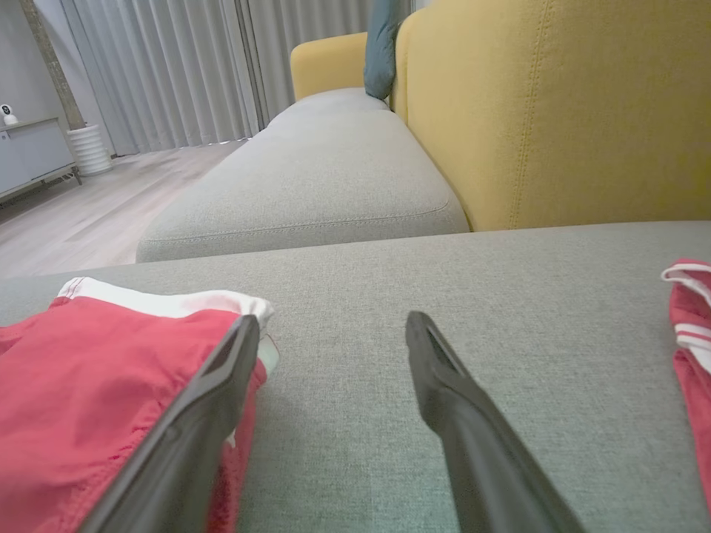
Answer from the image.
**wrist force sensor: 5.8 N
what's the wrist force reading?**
5.8 N

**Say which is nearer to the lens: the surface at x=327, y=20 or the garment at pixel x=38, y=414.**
the garment at pixel x=38, y=414

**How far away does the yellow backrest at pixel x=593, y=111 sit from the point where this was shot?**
42.6 centimeters

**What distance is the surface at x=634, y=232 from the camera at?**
36.1 centimeters

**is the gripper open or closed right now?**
Open

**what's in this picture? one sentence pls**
A gripper's two dark fingers over a grey sofa seat, with red and white fabric items on either side and a living room behind.

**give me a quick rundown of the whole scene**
The camera looks along a grey-seated sofa with a yellow backrest and a teal cushion at the far end. Red fabric with white trim lies on the seat at the left and right, and two dark gripper fingers are in front. Behind are grey curtains, a pale floor, a white ribbed planter and a low cabinet with a small white device on it.

